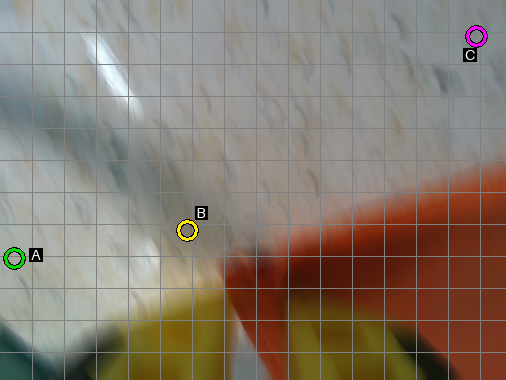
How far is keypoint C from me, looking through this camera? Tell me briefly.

Estimated at 0.062 meters.

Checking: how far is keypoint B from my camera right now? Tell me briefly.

Somewhere near 0.080 meters.

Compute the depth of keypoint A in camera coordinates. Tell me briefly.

It's roughly 0.080 meters from the lens.

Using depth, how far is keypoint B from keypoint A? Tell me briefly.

Close to 0.047 meters.

